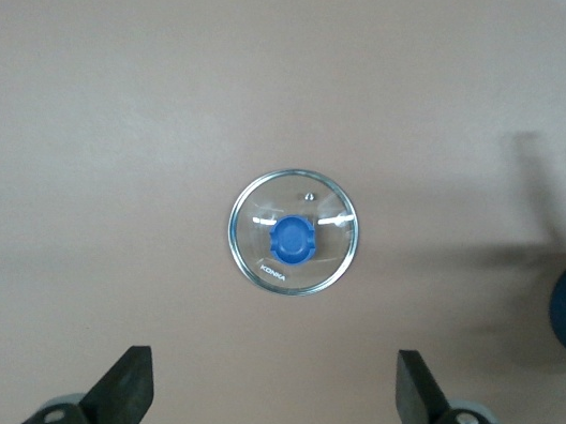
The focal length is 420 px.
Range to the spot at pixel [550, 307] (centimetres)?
56.0 cm
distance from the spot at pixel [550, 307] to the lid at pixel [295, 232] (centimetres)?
38.0 cm
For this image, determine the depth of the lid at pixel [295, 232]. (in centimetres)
50.4 cm
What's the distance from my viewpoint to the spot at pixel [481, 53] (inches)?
20.9 in
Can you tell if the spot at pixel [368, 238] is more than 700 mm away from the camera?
no
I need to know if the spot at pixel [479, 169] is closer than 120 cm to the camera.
yes
